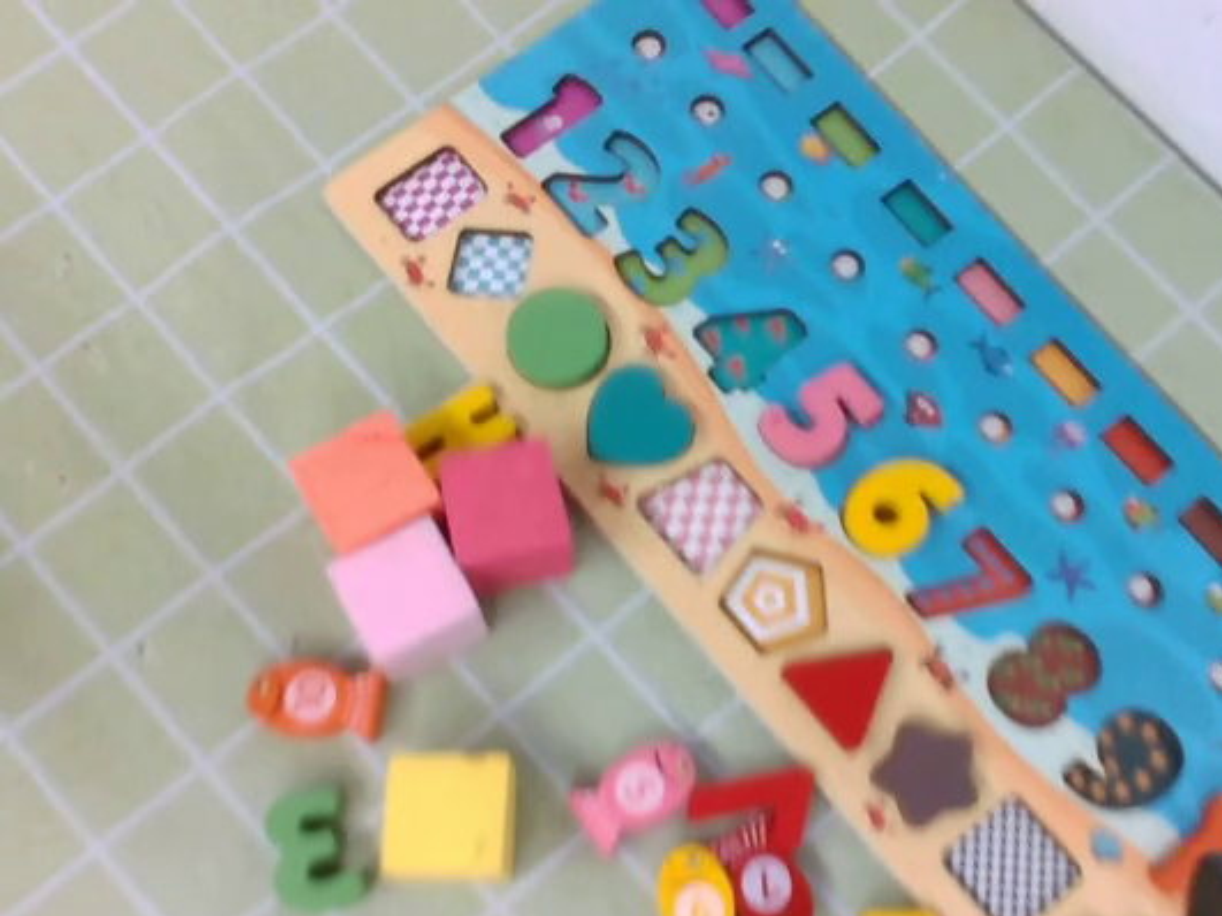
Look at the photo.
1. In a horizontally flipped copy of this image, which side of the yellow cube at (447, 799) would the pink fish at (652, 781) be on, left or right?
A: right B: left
B: left
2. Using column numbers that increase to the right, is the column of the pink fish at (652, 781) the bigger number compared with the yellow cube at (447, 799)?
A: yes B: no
A: yes
